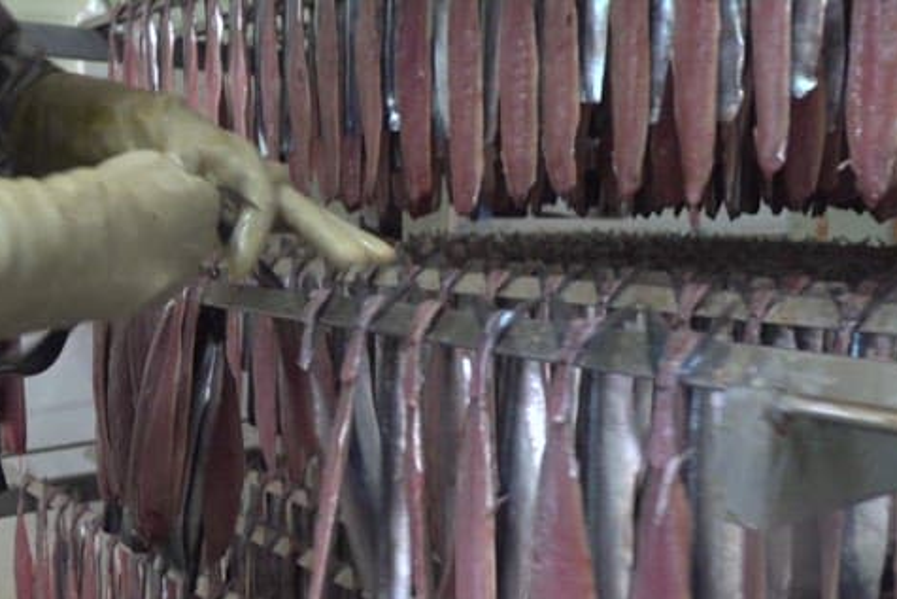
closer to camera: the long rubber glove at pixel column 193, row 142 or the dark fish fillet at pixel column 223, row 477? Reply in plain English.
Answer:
The long rubber glove, it seems.
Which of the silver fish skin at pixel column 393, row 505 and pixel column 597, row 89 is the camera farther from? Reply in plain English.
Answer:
Pixel column 597, row 89 is more distant.
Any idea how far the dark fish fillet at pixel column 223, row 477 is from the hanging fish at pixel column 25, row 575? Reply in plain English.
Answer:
Just about 0.76 m.
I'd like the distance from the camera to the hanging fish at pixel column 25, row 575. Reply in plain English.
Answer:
Around 1.93 m.
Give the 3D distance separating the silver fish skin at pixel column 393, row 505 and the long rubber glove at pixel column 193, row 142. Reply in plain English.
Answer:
That's roughly 0.26 m.
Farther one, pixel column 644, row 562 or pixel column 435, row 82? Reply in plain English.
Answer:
That's pixel column 435, row 82.
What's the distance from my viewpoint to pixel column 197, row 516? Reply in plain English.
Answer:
About 1.25 m.
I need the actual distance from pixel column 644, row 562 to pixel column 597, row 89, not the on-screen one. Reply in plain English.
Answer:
Roughly 0.45 m in a straight line.
